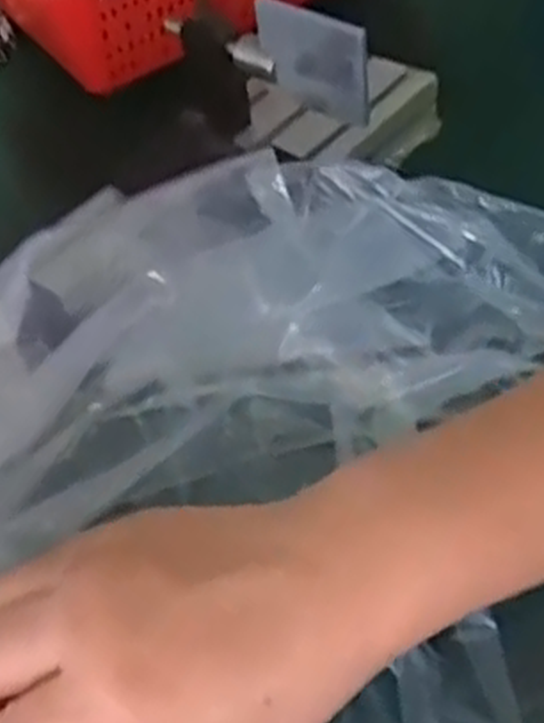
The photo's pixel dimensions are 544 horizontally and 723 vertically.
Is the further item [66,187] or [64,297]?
[66,187]

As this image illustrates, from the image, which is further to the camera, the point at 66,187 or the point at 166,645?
the point at 66,187

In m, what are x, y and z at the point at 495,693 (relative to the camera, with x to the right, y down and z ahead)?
(0.075, 0.111, 0.335)

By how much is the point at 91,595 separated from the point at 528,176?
2.740ft

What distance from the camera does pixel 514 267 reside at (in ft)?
1.29

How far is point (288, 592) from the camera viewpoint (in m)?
0.28

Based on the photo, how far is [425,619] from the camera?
28.9 cm

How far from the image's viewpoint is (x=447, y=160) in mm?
1095

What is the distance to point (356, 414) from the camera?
40.9 centimetres

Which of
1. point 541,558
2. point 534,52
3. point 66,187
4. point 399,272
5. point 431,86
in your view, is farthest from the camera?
point 534,52

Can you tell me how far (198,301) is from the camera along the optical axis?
410 millimetres

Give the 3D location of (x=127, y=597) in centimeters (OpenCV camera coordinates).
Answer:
(-4.1, 6.8, 28.9)

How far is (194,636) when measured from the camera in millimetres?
279

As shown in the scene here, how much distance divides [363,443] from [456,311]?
6.5 centimetres

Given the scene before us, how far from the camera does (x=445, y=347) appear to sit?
41.1 centimetres

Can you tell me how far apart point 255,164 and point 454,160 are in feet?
2.37

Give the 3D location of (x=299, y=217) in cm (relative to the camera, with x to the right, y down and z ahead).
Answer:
(1.1, -5.8, 40.2)

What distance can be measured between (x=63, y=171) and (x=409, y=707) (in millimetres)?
535

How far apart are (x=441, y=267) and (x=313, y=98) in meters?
0.15

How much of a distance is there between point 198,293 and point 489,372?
121 mm

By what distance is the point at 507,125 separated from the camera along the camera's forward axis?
0.98 metres

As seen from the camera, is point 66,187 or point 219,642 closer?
point 219,642

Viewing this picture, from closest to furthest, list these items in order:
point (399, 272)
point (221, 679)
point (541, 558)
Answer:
point (221, 679) → point (541, 558) → point (399, 272)
